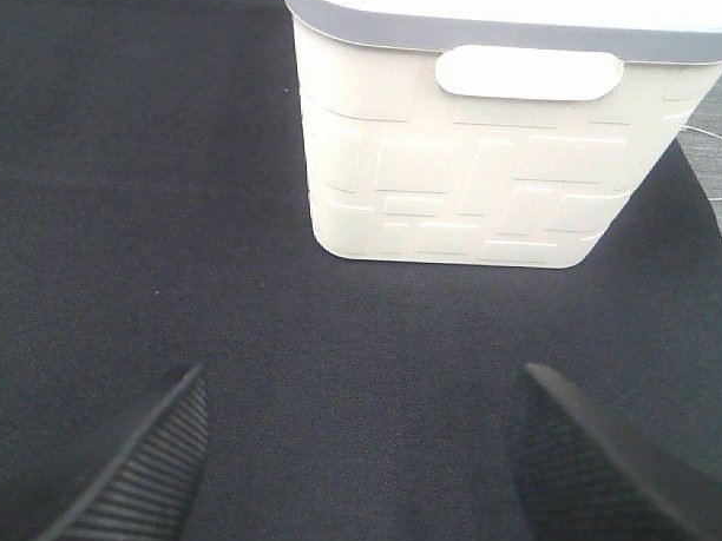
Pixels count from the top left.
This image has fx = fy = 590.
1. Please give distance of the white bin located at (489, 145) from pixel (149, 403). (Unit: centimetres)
About 27.4 centimetres apart.
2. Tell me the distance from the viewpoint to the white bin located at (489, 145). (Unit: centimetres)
It's 33.4 centimetres away.
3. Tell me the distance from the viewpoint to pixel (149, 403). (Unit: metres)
About 0.100 metres.
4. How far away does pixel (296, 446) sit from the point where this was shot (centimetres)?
36.0 centimetres.
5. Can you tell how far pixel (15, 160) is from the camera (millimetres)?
485 millimetres.
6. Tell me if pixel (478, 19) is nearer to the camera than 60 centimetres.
yes
